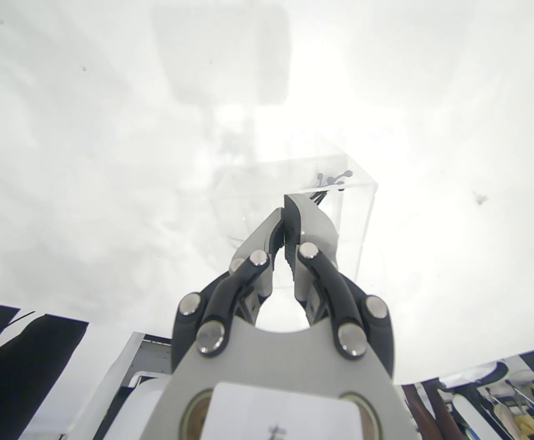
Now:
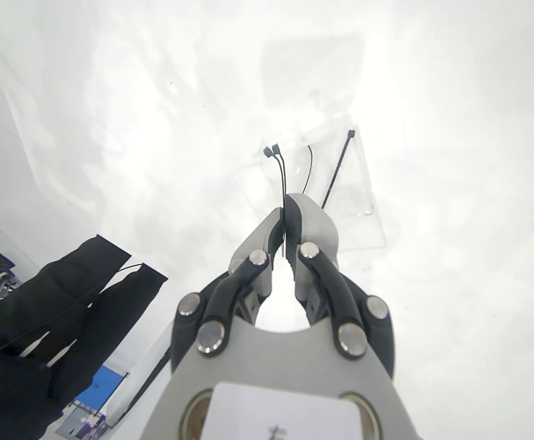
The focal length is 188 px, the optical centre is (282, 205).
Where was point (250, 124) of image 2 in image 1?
[172, 99]
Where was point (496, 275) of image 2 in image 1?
[442, 240]
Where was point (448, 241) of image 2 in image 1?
[406, 217]
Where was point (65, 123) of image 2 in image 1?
out of view
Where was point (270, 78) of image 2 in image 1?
[191, 25]
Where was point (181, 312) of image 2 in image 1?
on the gripper
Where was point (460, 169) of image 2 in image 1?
[418, 145]
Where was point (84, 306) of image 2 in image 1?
out of view
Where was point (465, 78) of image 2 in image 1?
[427, 40]
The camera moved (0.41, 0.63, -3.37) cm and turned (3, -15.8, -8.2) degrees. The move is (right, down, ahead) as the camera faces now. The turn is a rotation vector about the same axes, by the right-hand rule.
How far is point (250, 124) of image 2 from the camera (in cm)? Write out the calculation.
Match in image 1: (172, 99)
Lens distortion: small
With the camera's turn undone = (172, 99) rotated by (-3, 15.8, 8.2) degrees = (248, 112)
Disparity in y = 112 − 124 = -12 px
Pixels from centre = 112 − 205 = -93 px
Depth = (focal length × move down − pixels from centre × move ahead) / disparity = (188 × 0.63 − (-93) × (-3.37)) / (-12) = (118.44 − 313.41) / (-12) = -194.97 / (-12) = 16.2 cm
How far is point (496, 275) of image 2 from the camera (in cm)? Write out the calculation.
Match in image 1: (442, 240)
Lens distortion: small
With the camera's turn undone = (442, 240) rotated by (-3, 15.8, 8.2) degrees = (556, 301)
Disparity in x = 556 − 496 = 60 px
Pixels from centre = 556 − 282 = 274 px
Depth = (focal length × move right − pixels from centre × move ahead) / disparity = (188 × 0.41 − 274 × (-3.37)) / 60 = (77.08 − (-923.38)) / 60 = 1000.46 / 60 = 16.7 cm
